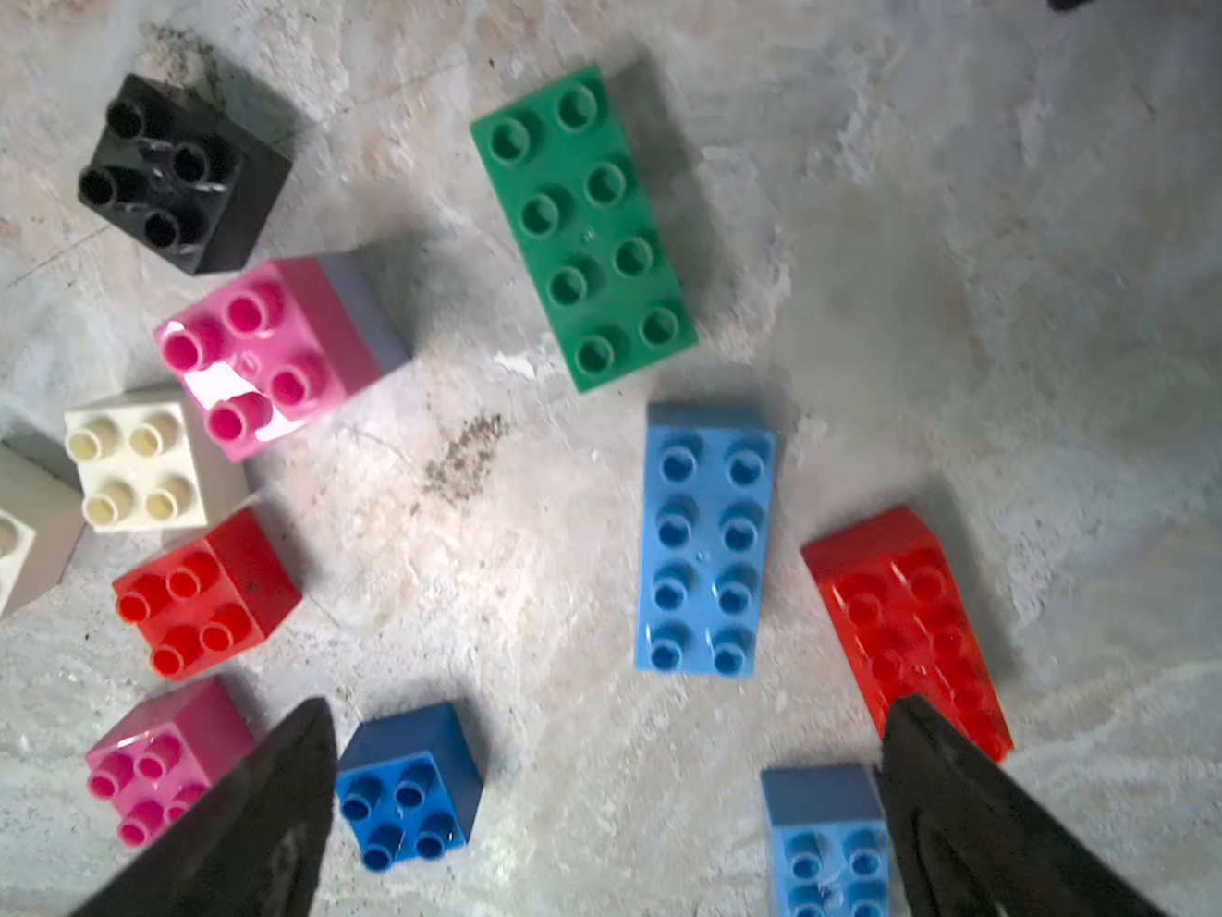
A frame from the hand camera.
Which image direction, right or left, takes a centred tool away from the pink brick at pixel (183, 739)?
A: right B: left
A
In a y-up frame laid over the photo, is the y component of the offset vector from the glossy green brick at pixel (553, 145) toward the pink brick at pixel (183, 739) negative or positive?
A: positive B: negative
B
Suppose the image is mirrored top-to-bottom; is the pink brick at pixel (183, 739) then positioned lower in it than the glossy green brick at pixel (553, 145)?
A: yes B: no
B
